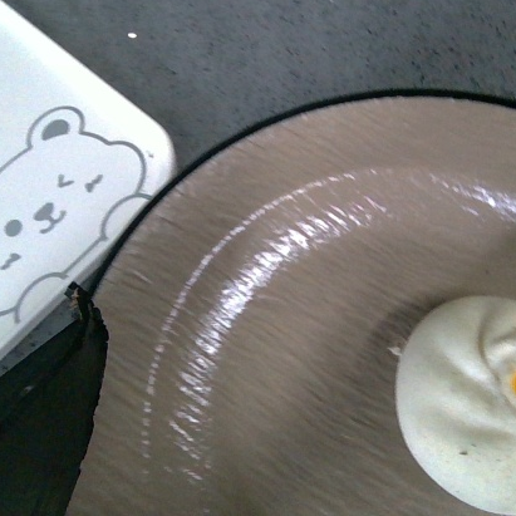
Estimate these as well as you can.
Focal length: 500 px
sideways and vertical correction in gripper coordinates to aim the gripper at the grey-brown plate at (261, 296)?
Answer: Left: 1.1 centimeters, down: 5.0 centimeters.
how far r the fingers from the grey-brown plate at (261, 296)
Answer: 8.9 centimeters.
